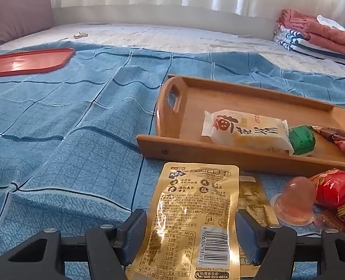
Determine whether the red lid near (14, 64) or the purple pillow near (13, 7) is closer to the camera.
The red lid
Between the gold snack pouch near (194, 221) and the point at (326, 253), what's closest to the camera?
The point at (326, 253)
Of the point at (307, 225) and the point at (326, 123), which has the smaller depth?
The point at (307, 225)
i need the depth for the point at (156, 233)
Approximately 15.0 centimetres
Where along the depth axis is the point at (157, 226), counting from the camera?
Approximately 15.5 centimetres
